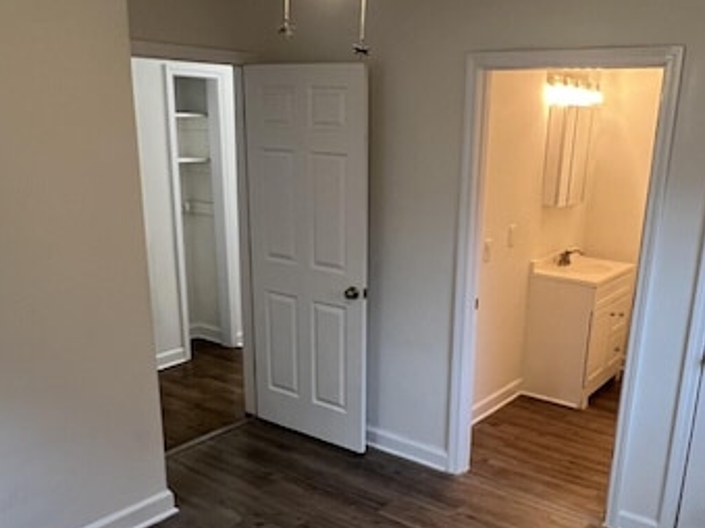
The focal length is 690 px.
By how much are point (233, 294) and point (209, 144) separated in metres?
1.12

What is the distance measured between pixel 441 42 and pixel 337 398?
184cm

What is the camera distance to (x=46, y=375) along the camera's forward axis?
8.69 ft

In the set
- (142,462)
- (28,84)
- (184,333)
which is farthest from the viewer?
(184,333)

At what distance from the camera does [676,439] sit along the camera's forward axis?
8.80 feet

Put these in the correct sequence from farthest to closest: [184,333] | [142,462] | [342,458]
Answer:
[184,333] → [342,458] → [142,462]

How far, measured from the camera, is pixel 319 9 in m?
3.52

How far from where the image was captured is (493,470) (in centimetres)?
349

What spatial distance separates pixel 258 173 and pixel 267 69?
1.70 ft

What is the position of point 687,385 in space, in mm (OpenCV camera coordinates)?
(1350, 489, 2631)

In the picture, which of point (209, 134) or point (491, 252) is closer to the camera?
point (491, 252)

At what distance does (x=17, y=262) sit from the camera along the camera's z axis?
8.29 ft

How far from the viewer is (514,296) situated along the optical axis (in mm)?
4250

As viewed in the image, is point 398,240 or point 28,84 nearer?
point 28,84

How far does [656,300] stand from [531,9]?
128 centimetres

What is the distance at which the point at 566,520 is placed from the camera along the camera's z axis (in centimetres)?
300

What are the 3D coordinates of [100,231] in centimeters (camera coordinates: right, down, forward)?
(-95, -11, 275)

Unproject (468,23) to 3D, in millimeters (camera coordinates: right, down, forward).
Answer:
(509, -1014, 3053)

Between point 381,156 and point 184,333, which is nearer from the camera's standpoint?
point 381,156

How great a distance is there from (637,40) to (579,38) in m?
0.24

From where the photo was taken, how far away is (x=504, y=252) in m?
4.06

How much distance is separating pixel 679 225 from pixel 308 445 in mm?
2236

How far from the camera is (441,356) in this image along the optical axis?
339 cm
